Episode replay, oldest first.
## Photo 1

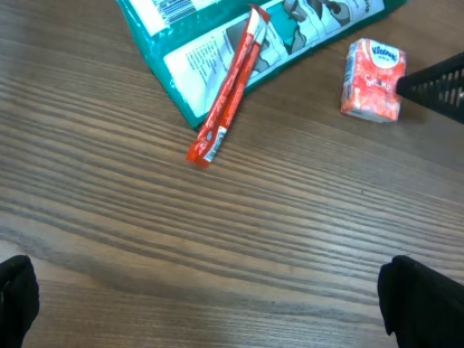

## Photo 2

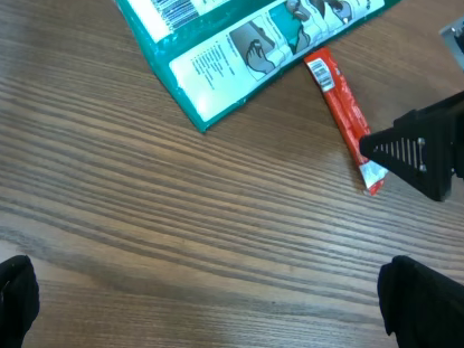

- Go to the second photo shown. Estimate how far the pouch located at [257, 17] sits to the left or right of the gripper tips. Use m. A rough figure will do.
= right: 0.04
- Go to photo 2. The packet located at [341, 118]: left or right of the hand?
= right
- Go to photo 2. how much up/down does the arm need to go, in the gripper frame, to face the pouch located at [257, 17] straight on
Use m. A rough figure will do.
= up: 0.03
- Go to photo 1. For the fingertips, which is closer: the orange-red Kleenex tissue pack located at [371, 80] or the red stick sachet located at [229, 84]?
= red stick sachet
